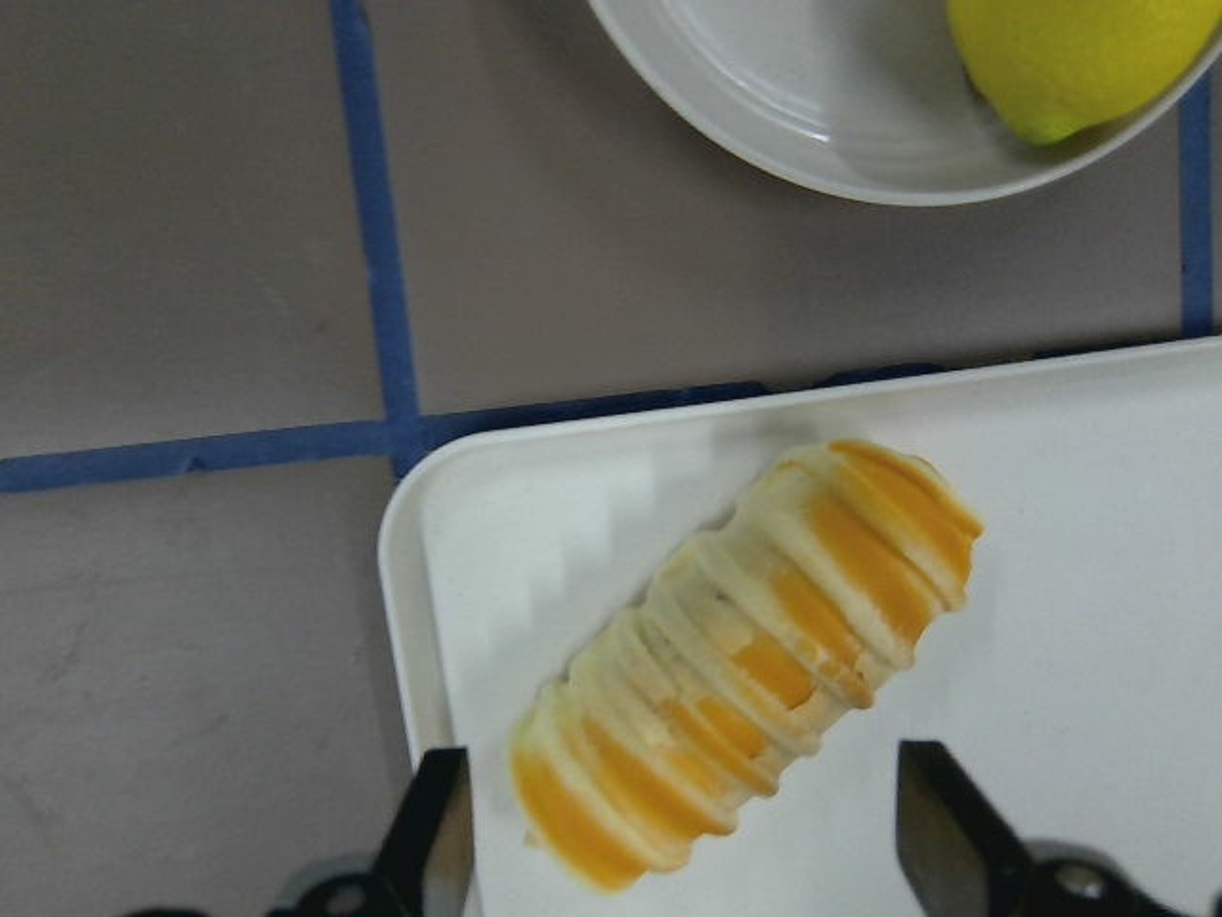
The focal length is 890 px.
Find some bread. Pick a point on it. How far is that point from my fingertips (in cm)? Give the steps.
Where the fingertips would meet: at (680, 780), depth ≈ 16.0 cm
Bread: at (770, 629), depth ≈ 22.1 cm
Ahead = object depth - fingertip depth = 22.1 - 16.0 = 6.1 cm
Right of the fingertips ≈ 2.7 cm
Down from the fingertips ≈ -1.6 cm
Straight-line distance = √(ahead² + right² + down²) = √(6.1² + 2.7² + (-1.6)²) = 6.9 cm
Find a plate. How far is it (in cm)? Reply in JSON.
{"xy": [846, 96], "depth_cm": 23.9}
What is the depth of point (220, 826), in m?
0.27
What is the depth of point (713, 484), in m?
0.26
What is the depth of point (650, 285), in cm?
25.0
